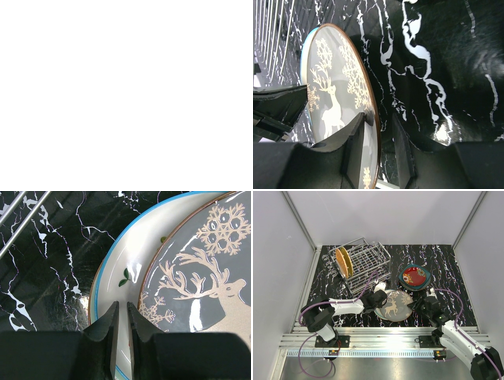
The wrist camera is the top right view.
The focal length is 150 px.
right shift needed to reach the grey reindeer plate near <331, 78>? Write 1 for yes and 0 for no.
0
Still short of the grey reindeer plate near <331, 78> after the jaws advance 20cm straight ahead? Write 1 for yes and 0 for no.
0
